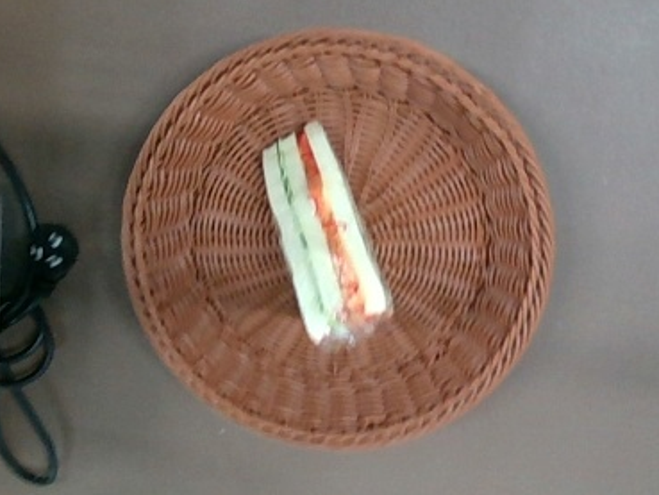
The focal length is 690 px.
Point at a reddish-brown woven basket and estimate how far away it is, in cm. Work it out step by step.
Position in the image: (443, 170)
Endpoints: (124, 238), (552, 238)
Span in the image = 552 - 124 = 428 px
Actual span: about 28.8 cm
Distance from the camera = focal length * actual span / span in the image = 690 * 28.8 / 428 = 46.4 cm
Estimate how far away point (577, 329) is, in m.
0.53
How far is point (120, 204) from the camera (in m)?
0.51
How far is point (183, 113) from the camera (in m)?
0.45
